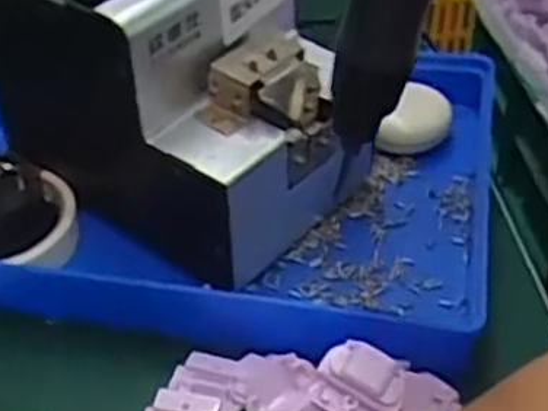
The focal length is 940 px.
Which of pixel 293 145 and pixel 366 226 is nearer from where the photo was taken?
pixel 293 145

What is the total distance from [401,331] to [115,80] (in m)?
0.182

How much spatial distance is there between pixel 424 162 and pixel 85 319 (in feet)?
0.727

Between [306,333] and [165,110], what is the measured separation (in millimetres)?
129

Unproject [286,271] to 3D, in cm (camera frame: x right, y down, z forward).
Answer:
(0.6, 3.5, 50.2)

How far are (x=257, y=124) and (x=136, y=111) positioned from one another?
6.0 cm

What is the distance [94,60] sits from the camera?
1.517 feet

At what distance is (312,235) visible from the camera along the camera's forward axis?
0.523 meters

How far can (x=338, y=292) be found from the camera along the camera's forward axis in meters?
0.490

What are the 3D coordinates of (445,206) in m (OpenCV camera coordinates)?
(0.095, 0.000, 0.538)

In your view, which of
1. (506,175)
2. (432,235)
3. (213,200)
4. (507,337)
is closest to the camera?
(213,200)

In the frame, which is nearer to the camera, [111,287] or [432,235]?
[111,287]

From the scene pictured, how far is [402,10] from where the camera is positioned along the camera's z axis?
0.414 meters

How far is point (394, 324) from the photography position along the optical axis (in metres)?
0.443

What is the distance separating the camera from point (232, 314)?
45.3cm

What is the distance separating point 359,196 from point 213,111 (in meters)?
0.111

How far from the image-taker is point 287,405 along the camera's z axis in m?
0.432

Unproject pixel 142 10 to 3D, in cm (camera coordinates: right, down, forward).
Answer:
(-6.0, -8.8, 42.3)

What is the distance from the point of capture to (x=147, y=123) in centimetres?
45.8

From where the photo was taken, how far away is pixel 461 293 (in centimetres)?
48.7

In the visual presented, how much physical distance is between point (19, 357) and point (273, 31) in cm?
21.7

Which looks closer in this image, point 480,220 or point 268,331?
point 268,331

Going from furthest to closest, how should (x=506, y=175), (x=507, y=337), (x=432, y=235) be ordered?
(x=506, y=175) > (x=507, y=337) > (x=432, y=235)
